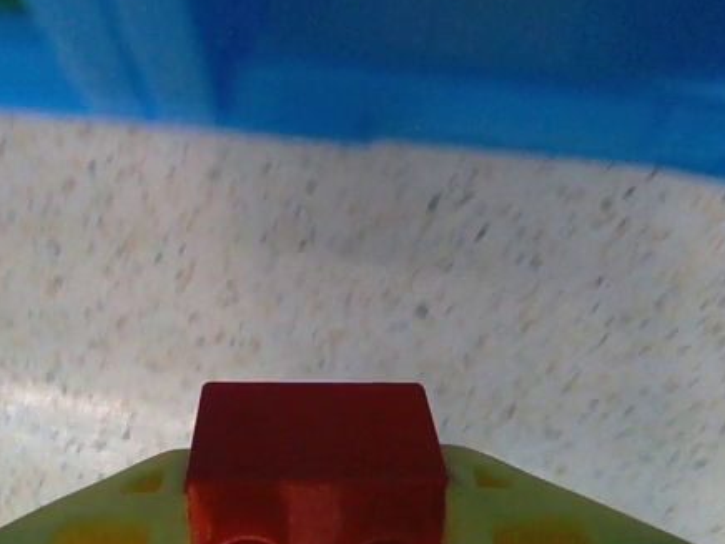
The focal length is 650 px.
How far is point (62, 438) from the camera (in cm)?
20.7
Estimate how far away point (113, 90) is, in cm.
11.5
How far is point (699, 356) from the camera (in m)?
0.190
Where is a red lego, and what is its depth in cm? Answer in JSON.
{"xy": [318, 479], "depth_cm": 7.5}
